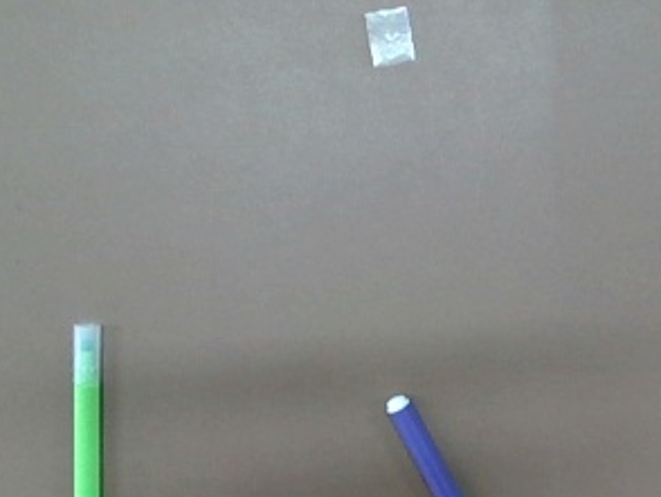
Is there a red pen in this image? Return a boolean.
false

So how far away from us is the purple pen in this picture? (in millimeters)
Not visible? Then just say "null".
approx. 516 mm

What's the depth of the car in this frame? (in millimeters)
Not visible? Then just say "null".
null

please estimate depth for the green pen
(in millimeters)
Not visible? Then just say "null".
approx. 522 mm

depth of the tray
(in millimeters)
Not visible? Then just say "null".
null

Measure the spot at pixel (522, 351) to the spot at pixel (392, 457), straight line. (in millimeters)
approx. 103 mm

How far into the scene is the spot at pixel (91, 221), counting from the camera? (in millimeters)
approx. 522 mm

